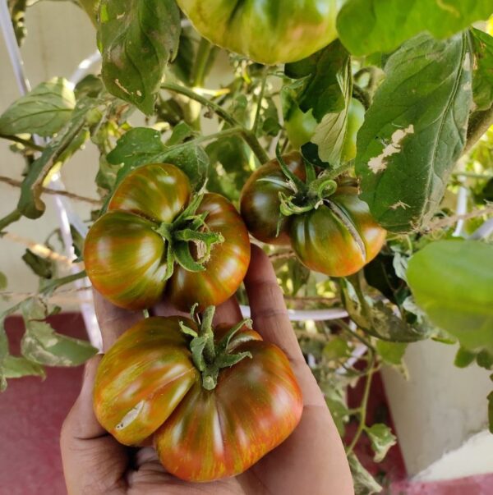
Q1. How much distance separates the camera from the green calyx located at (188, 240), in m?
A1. It's about 0.379 meters away.

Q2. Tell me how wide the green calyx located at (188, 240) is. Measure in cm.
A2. Best guess: 3.5 centimeters.

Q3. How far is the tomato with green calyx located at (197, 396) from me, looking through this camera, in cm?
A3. The camera is 36.4 centimeters from the tomato with green calyx located at (197, 396).

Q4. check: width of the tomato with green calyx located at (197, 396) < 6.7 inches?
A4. Yes.

